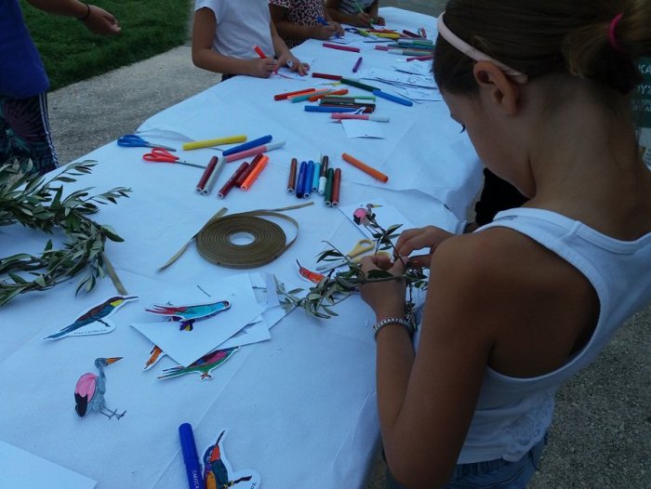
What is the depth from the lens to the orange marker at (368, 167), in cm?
167.5
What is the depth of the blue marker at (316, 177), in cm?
158.1
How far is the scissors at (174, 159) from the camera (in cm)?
162.5
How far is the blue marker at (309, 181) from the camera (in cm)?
156.7
